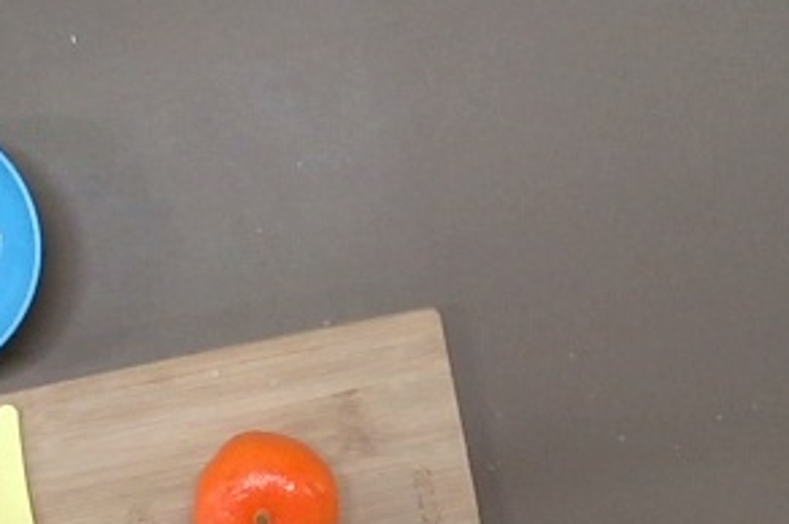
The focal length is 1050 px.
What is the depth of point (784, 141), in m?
0.568
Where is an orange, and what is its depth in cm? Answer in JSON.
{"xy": [266, 490], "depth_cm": 50.2}
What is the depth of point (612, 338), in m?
0.571
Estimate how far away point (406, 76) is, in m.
0.562
